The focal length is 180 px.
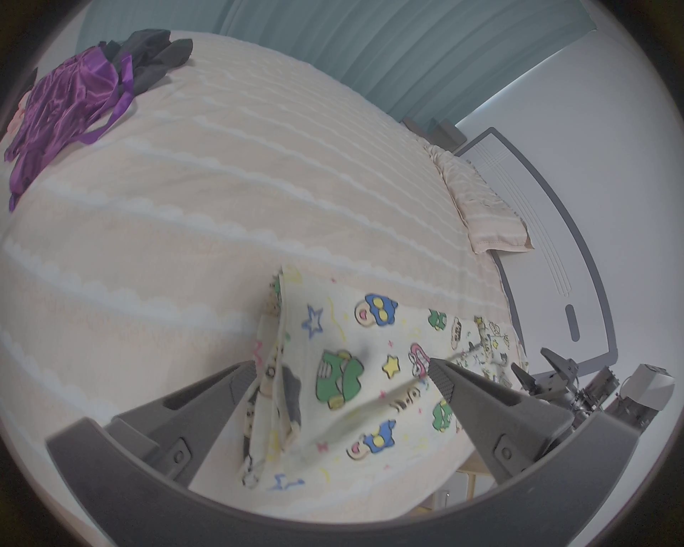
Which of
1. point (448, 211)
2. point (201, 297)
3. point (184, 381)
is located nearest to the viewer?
point (184, 381)

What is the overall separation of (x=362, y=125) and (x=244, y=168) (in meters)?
0.453

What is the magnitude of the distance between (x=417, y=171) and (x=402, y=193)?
0.858ft

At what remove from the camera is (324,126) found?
0.317 metres

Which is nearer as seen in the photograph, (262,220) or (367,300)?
(262,220)

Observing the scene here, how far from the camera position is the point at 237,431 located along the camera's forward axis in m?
0.090

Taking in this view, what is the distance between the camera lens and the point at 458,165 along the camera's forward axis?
0.772 m

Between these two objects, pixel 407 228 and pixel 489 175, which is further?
pixel 489 175

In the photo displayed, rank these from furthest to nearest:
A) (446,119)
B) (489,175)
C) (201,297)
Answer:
(446,119) → (489,175) → (201,297)

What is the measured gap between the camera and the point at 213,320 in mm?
112

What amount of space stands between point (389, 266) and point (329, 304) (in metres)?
0.117

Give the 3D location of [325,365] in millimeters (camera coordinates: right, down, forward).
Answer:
(-12, 71, 133)

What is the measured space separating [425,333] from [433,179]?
64.9 cm

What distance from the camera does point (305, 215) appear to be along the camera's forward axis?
19.5 cm

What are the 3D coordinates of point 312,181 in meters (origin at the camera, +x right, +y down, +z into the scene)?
(-0.037, -0.120, 0.224)

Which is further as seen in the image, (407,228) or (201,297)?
(407,228)

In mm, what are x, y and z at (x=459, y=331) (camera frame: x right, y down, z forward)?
(204, 100, 276)

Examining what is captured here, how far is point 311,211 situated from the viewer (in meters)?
0.203

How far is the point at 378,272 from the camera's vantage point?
0.225m

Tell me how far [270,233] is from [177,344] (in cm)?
11.8

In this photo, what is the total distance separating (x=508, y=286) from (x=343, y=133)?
94.2 cm

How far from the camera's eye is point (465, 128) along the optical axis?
102.1 centimetres

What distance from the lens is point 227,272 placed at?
130 mm
